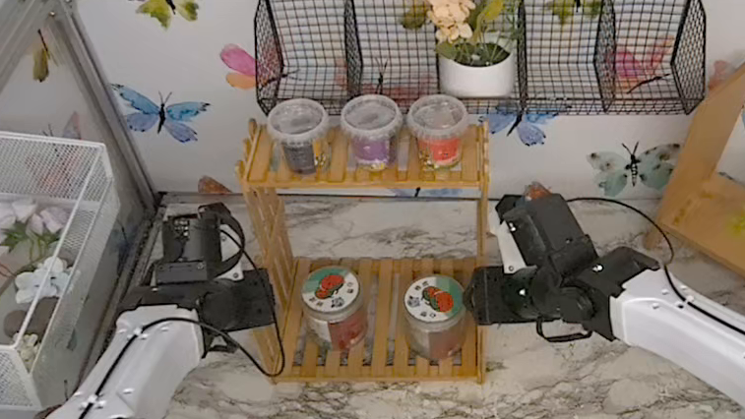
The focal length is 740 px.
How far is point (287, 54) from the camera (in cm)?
102.6
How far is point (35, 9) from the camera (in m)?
0.937
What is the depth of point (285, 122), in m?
0.841
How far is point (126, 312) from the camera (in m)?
0.645
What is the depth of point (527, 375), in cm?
102.0
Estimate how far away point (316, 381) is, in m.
1.010
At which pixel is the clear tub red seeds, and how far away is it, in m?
(433, 119), 0.847 m
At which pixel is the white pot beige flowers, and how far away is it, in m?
(475, 16), 0.879 m
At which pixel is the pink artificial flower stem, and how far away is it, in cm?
(14, 234), 75.5 cm
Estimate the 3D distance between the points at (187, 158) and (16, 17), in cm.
34.8
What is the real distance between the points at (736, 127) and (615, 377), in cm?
43.5
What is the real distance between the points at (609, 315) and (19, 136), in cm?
61.9
